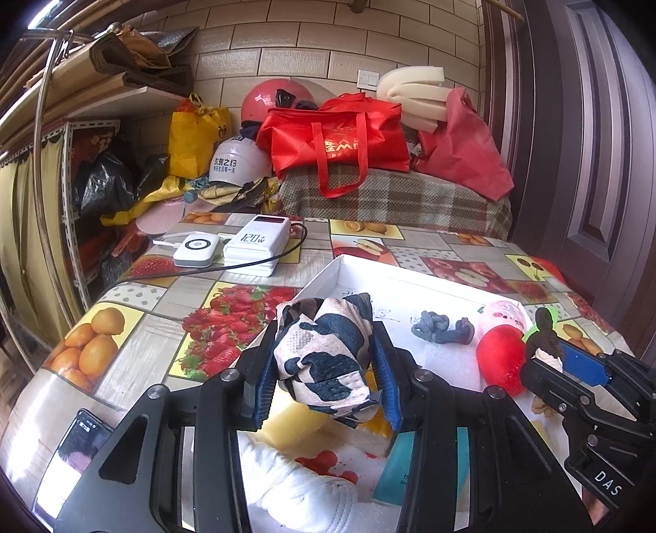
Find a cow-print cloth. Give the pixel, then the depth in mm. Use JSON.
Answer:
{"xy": [324, 357], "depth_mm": 82}

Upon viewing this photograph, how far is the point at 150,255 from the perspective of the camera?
0.331 m

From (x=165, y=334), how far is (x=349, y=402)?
0.208 m

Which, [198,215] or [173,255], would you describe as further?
[198,215]

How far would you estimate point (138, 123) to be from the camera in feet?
2.356

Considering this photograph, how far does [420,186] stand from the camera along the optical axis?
0.646 m

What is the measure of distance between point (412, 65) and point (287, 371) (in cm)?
116.0

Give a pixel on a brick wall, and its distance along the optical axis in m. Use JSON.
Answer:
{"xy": [312, 53], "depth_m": 0.724}

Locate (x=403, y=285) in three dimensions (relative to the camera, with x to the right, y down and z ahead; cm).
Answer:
(9.1, 2.1, 28.4)

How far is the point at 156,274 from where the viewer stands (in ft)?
0.937

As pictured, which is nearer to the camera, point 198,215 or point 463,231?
point 198,215

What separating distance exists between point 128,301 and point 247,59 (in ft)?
3.276

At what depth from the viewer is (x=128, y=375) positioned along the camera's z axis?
14.9 cm

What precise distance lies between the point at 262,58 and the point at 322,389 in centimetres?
110.7

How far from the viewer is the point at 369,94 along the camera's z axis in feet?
2.658

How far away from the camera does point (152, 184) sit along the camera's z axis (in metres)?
0.644

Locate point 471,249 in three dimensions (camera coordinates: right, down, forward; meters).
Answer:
(0.336, -0.044, 0.509)

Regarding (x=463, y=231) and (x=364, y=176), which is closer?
(x=364, y=176)

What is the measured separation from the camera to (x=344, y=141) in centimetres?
58.0
